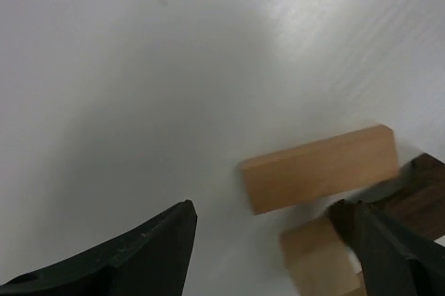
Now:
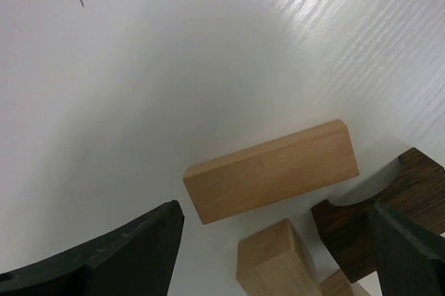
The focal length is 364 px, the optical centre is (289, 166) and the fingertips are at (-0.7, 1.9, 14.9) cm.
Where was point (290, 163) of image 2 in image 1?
[342, 161]
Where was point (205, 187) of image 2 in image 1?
[263, 179]
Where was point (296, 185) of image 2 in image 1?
[345, 181]
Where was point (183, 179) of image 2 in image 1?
[240, 171]
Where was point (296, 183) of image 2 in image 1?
[345, 179]
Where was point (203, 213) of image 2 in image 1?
[257, 203]
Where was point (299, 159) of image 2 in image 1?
[350, 157]
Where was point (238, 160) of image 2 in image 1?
[297, 154]
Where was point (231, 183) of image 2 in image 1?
[288, 176]
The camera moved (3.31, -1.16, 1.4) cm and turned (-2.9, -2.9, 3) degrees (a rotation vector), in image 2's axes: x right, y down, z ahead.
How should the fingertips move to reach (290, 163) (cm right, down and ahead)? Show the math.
Same point in image 1: (342, 161)
Lens distortion: small
Without the rotation = (342, 161) rotated by (2.9, 2.9, -3) degrees = (360, 139)
Parallax in x = 360 - 290 = 70 px
Pixels from centre = 360 - 289 = 71 px
Depth = (focal length * move right - pixels from centre * move ahead) / parallax = (364 * 3.31 - 71 * 1.4) / 70 = (1204.84 - 99.4) / 70 = 1105.44 / 70 = 15.8 cm
Right of the camera = (x - centre x) * depth / focal length = (290 - 289) * 15.8 / 364 = 0.0 cm
Down from the camera = (y - centre y) * depth / focal length = (163 - 166) * 15.8 / 364 = -0.1 cm
Offset = (right, down, depth) - fingertips = (0.0, -0.1, 15.8) - (-0.7, 1.9, 14.9) = (0.7, -2.0, 0.9) cm
Between the fingers? no
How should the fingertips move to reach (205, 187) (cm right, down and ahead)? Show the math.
Same point in image 1: (263, 179)
Lens distortion: small
Without the rotation = (263, 179) rotated by (2.9, 2.9, -3) degrees = (282, 161)
Parallax in x = 282 - 205 = 77 px
Pixels from centre = 282 - 289 = -7 px
Depth = (focal length * move right - pixels from centre * move ahead) / parallax = (364 * 3.31 - (-7) * 1.4) / 77 = (1204.84 - (-9.8)) / 77 = 1214.64 / 77 = 15.8 cm
Right of the camera = (x - centre x) * depth / focal length = (205 - 289) * 15.8 / 364 = -3.6 cm
Down from the camera = (y - centre y) * depth / focal length = (187 - 166) * 15.8 / 364 = 0.9 cm
Offset = (right, down, depth) - fingertips = (-3.6, 0.9, 15.8) - (-0.7, 1.9, 14.9) = (-2.9, -1.0, 0.9) cm
Between the fingers? maybe
